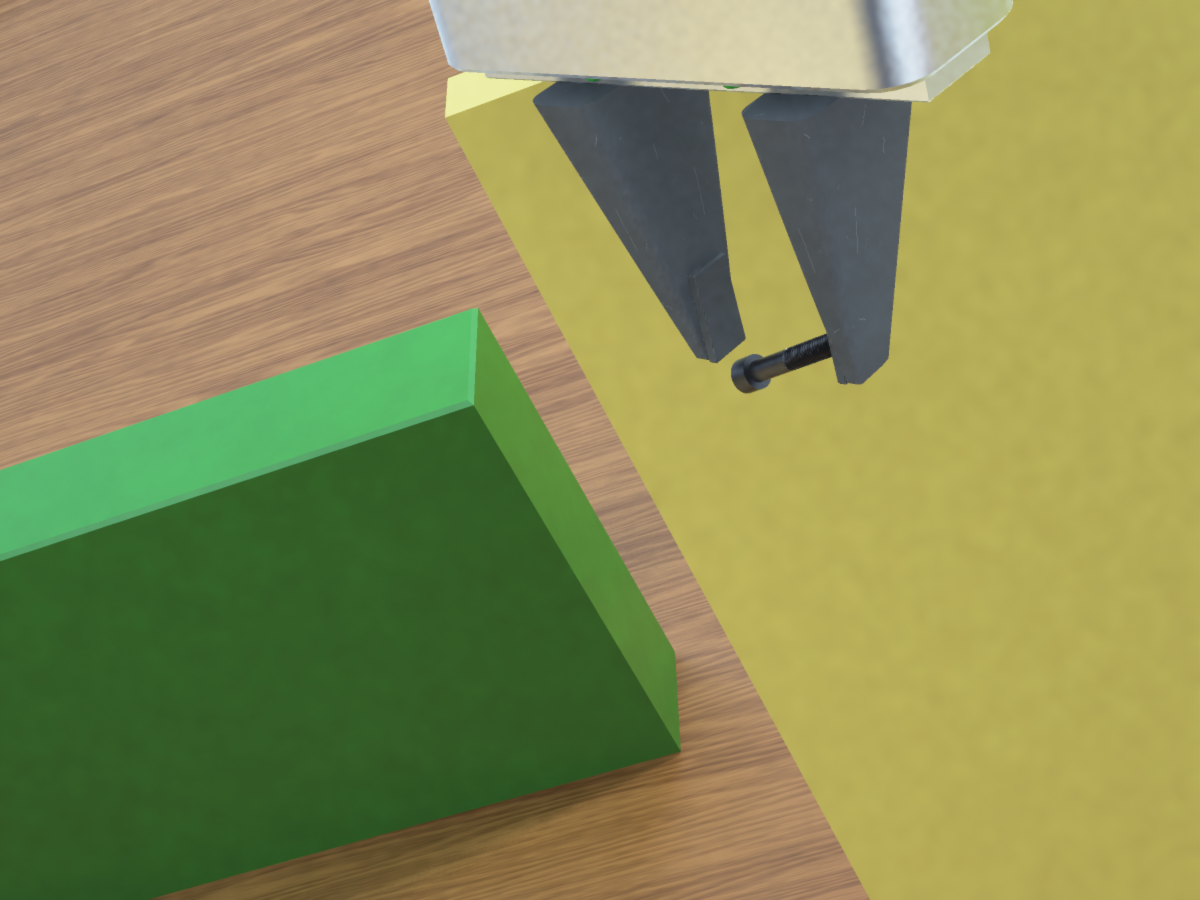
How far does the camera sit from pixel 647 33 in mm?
381

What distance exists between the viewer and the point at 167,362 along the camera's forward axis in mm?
2866

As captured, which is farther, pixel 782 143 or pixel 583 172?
pixel 583 172

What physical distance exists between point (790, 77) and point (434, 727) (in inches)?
64.72

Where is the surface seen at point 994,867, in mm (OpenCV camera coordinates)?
(150, 159, 792)

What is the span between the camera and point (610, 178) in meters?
0.415

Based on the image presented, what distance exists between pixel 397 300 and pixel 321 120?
0.558 meters

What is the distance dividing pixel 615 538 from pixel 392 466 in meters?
0.548

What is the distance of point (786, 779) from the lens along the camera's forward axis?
6.311ft

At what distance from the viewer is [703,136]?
1.412ft

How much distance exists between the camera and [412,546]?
5.923ft

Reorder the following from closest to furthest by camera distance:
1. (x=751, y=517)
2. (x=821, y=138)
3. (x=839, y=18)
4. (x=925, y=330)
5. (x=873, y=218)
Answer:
1. (x=839, y=18)
2. (x=821, y=138)
3. (x=873, y=218)
4. (x=925, y=330)
5. (x=751, y=517)

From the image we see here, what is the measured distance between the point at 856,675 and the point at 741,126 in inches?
9.01

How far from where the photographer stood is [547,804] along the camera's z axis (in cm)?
201.7

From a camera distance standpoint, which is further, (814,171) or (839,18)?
(814,171)

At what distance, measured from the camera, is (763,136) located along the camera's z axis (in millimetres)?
378

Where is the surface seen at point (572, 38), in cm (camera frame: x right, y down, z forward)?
(-0.5, -7.8, 39.4)
